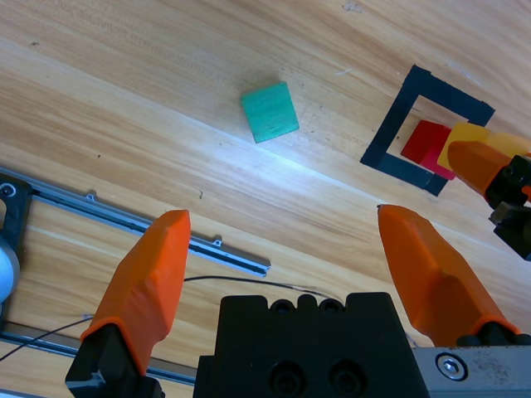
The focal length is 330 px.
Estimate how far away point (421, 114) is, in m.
0.322
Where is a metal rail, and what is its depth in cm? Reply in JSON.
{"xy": [85, 205], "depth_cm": 31.7}
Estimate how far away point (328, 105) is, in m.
0.313
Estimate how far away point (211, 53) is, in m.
0.288
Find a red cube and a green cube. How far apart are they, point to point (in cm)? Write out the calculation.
Red cube: pixel (425, 145), depth ≈ 30.2 cm
Green cube: pixel (268, 107), depth ≈ 26.9 cm
Offset in the image plane ≈ 14.9 cm
Depth offset = 30.2 - 26.9 = 3.3 cm
Distance = √(offset in the image plane² + depth offset²) = √(14.9² + 3.3²) = 15.3 cm
